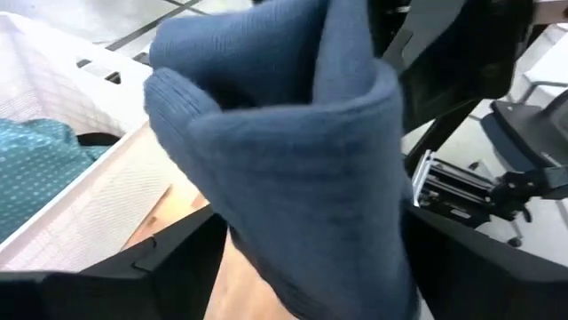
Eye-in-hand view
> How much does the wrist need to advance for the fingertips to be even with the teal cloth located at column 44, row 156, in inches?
7.3
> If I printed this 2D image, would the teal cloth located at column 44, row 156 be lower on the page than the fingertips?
no
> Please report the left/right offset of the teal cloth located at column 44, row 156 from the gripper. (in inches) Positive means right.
-10.4
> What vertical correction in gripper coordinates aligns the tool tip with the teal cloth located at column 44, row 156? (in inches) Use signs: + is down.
1.6
